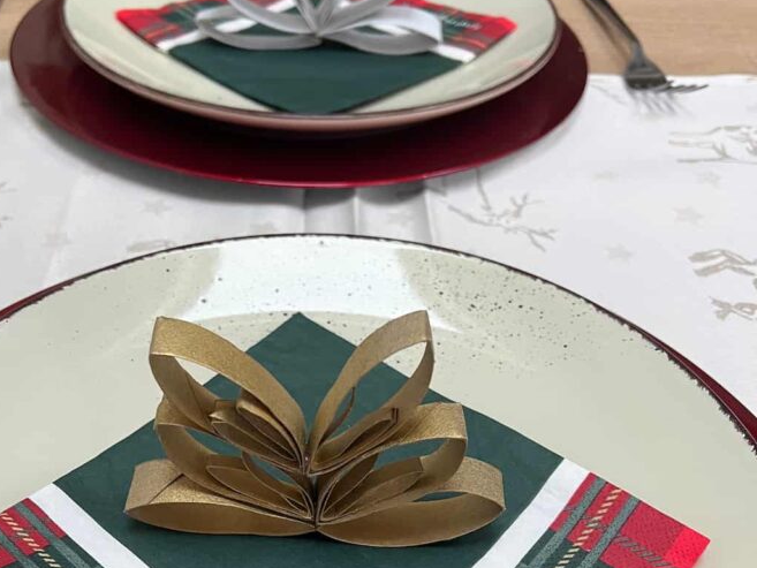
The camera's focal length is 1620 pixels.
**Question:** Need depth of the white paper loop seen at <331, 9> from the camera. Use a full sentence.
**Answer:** Relative to the camera, the white paper loop seen at <331, 9> sits at a depth of 847 mm.

